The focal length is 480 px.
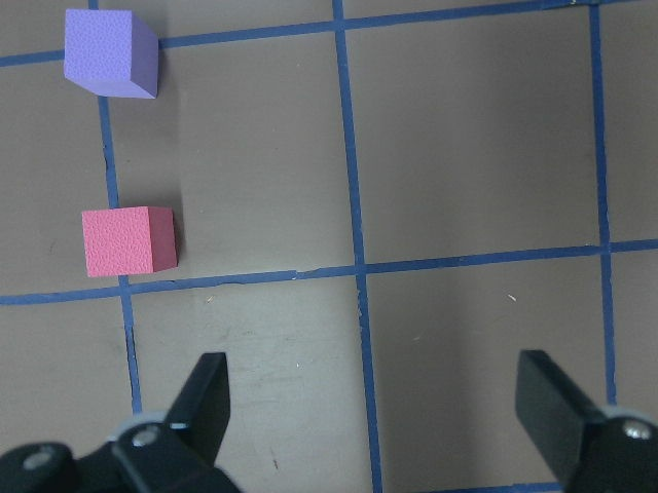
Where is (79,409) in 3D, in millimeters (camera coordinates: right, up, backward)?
(-267, -171, -497)

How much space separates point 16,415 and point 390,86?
50.9cm

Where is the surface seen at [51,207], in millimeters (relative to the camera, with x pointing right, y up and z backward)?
(-288, 37, -484)

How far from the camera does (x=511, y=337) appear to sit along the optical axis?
1.570 feet

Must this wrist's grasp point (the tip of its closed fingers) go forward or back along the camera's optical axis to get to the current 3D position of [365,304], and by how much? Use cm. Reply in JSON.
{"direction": "forward", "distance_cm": 32.2}

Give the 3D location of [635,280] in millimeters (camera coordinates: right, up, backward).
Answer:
(293, -36, -471)

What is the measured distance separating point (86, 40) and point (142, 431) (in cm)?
41.5

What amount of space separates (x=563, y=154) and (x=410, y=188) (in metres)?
0.151

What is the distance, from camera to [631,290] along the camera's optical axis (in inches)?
18.58

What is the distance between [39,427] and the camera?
19.64 inches

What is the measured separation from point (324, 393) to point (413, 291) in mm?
138

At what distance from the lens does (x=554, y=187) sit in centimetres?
46.7

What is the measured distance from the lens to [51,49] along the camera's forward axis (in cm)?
47.3

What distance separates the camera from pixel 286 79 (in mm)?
468

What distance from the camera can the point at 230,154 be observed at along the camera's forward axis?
47.5 centimetres

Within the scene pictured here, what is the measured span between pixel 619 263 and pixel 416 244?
199mm

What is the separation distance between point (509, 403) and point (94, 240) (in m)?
0.424

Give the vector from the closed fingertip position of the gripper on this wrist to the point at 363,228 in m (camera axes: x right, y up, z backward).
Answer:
(0.014, 0.054, -0.317)

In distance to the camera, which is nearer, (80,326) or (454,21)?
(454,21)

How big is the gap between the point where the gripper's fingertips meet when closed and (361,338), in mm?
329

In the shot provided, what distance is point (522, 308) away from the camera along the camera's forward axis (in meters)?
0.476

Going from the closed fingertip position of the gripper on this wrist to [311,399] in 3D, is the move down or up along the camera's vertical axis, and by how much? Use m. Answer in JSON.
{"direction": "down", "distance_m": 0.119}

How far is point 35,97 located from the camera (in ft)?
1.564
